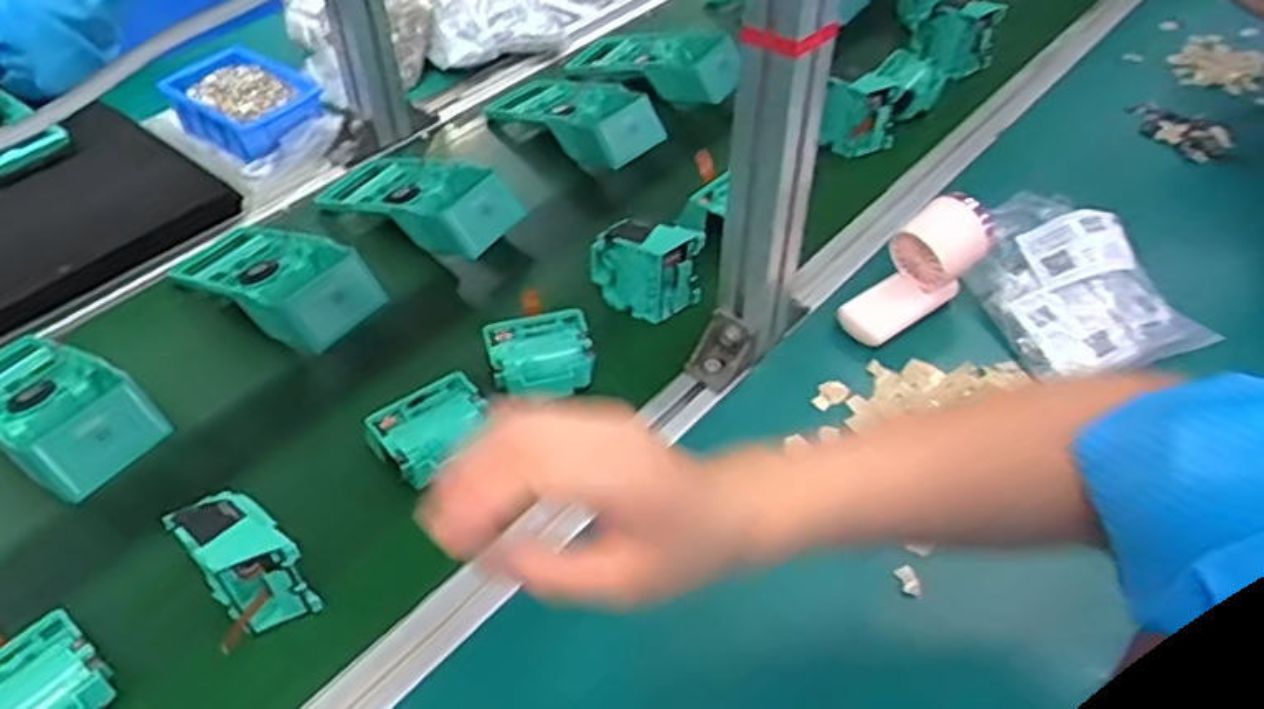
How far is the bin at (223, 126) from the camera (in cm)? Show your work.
Endpoints: (191, 134), (293, 67)
Real size ≈ 11.8 cm
Apparent size = √((293 - 191)² + (134 - 67)²) = 122 px
Focal length ≈ 920 px
Depth = focal length · real size / apparent size = 920 · 11.8 / 122 = 89.0 cm
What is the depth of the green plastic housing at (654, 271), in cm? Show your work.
Endpoints: (590, 246), (704, 246)
Real size ≈ 9.1 cm
Apparent size = 704 - 590 = 114 px
Depth = focal length · real size / apparent size = 920 · 9.1 / 114 = 73.4 cm
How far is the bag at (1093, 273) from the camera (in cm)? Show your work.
Endpoints: (1003, 203), (1147, 366)
Real size ≈ 17.4 cm
Apparent size = √((1147 - 1003)² + (366 - 203)²) = 217 px
Depth = focal length · real size / apparent size = 920 · 17.4 / 217 = 73.8 cm
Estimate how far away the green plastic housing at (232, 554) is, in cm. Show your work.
Endpoints: (205, 497), (291, 620)
Real size ≈ 9.0 cm
Apparent size = √((291 - 205)² + (620 - 497)²) = 150 px
Depth = focal length · real size / apparent size = 920 · 9.0 / 150 = 55.2 cm
